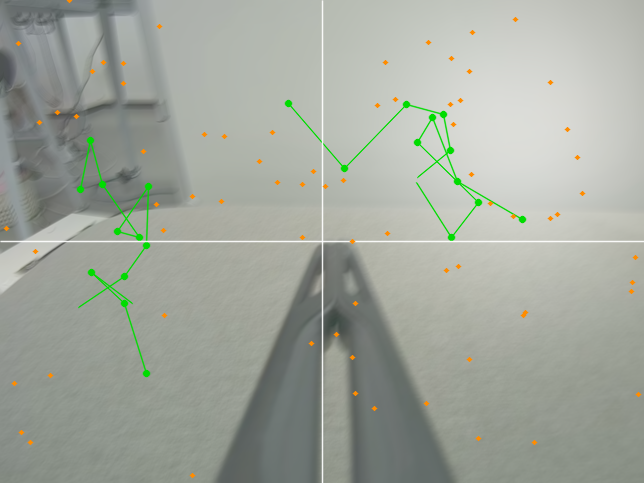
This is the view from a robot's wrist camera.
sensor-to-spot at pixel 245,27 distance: 0.550 meters
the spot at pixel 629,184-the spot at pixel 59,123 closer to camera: The spot at pixel 629,184
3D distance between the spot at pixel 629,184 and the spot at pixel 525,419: 0.702 meters
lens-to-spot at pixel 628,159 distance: 0.620 meters
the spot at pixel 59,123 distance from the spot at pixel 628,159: 2.816 meters
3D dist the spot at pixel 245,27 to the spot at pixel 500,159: 0.539 meters
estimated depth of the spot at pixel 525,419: 0.211 meters
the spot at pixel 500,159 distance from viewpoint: 0.641 meters
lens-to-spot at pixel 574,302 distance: 0.293 meters
